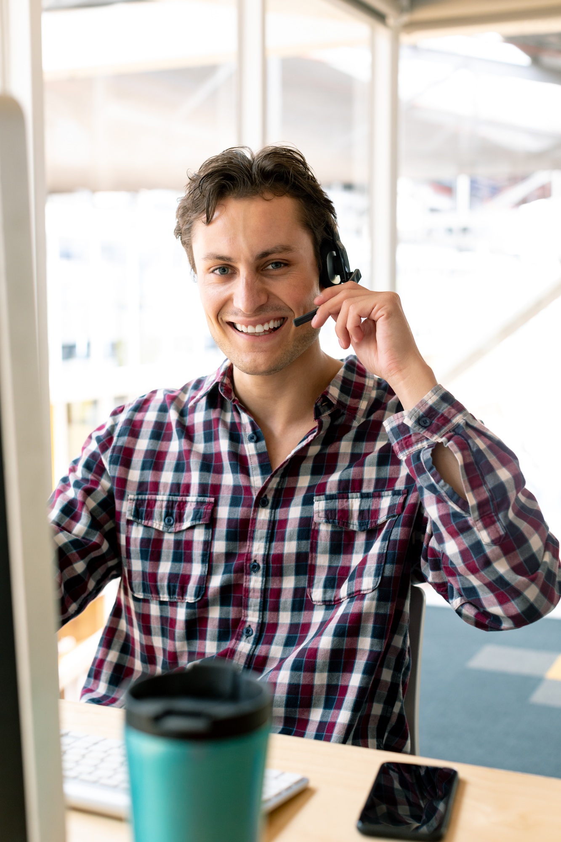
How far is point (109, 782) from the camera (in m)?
0.765
